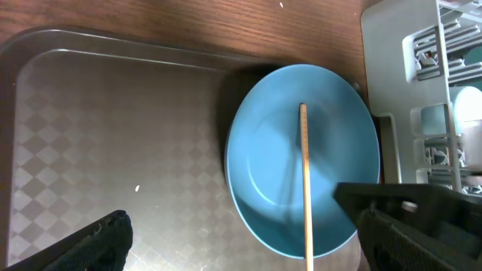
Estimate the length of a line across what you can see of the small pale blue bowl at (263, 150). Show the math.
Real size ≈ 20.3 cm
Edge pixels: (264, 244), (338, 76)
Size in pixels = √((338 − 264)² + (244 − 76)²) = 184 px
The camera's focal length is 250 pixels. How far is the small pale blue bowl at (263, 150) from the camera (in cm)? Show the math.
Depth = focal length × real size ÷ size in pixels = 250 × 20.3 ÷ 184 = 27.6 cm
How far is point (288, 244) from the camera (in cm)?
25.8
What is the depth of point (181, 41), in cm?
25.8
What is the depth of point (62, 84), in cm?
21.1
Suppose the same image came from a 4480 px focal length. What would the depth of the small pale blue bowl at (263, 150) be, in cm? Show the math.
Depth = focal length × real size ÷ size in pixels = 4480 × 20.3 ÷ 184 = 494.3 cm
